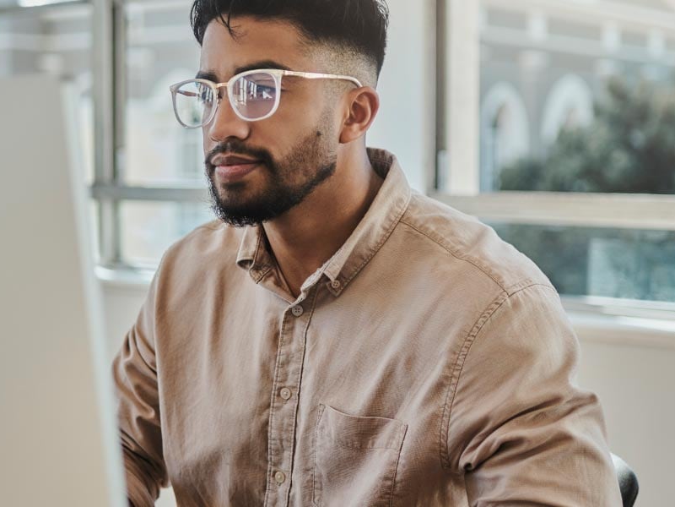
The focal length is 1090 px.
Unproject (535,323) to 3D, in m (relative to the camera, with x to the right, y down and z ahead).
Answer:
(0.21, 0.07, 1.17)

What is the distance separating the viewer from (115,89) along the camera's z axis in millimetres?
3224

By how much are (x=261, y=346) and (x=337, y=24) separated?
1.36 feet

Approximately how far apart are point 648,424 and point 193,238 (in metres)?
1.03

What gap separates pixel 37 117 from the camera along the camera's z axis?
0.63m

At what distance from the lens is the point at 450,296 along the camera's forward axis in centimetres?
121

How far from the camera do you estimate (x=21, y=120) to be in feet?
2.11

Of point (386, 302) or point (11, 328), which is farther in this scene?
point (386, 302)

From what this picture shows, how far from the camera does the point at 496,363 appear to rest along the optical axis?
1.14 meters

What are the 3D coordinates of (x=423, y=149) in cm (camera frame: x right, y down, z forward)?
(20, -25, 258)

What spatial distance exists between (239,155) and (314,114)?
11 centimetres

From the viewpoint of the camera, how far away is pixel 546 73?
251 centimetres

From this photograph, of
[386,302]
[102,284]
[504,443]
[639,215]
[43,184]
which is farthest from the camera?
[102,284]

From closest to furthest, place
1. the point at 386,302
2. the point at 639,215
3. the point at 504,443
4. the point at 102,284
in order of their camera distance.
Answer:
1. the point at 504,443
2. the point at 386,302
3. the point at 639,215
4. the point at 102,284

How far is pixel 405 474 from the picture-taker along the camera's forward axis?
3.88 ft

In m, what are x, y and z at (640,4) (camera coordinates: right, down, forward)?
(0.67, -0.55, 2.40)

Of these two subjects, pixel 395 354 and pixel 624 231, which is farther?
pixel 624 231

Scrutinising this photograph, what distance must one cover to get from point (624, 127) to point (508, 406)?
1.44 m

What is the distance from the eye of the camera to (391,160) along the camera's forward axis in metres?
1.45

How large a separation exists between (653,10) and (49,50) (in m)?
1.87

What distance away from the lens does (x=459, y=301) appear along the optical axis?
1202 mm

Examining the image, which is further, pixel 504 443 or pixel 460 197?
pixel 460 197

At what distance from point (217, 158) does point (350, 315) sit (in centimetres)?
25
